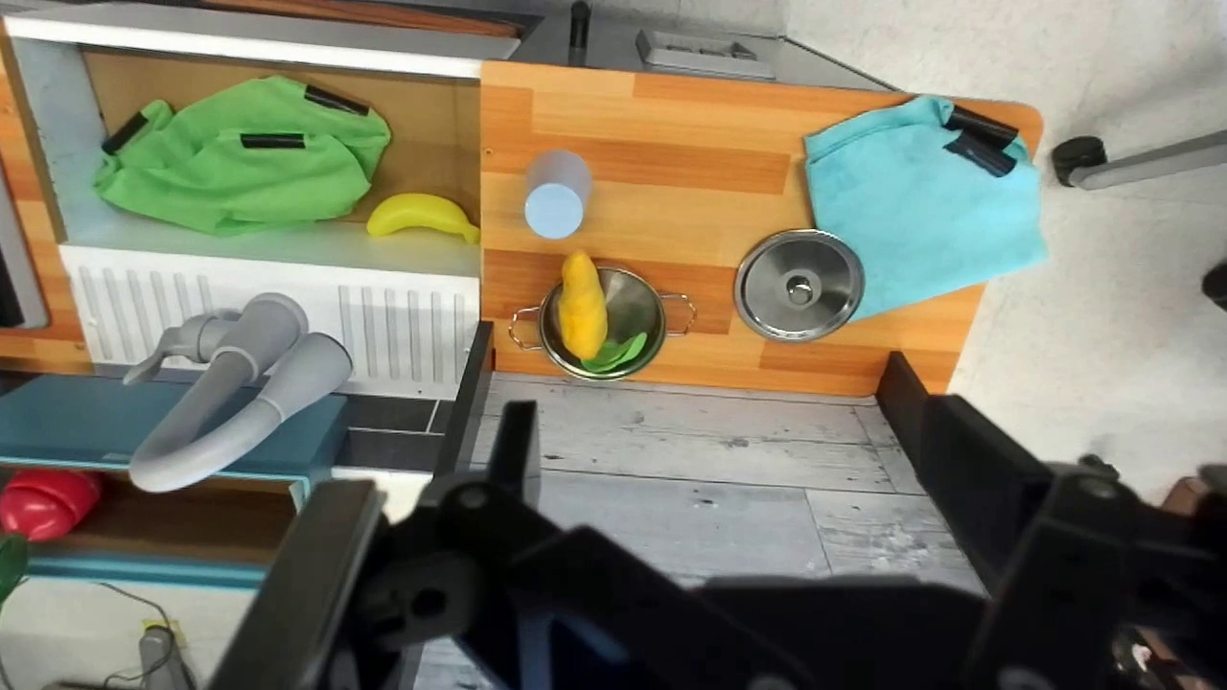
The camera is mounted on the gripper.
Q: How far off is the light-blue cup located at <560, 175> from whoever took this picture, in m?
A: 0.466 metres
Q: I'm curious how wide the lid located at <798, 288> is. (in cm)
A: 9.6 centimetres
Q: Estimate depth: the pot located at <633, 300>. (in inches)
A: 21.6 inches
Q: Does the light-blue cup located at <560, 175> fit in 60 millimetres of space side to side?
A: yes
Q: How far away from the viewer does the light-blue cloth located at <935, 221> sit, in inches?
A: 20.0 inches
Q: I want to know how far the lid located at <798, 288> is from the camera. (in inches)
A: 21.6 inches
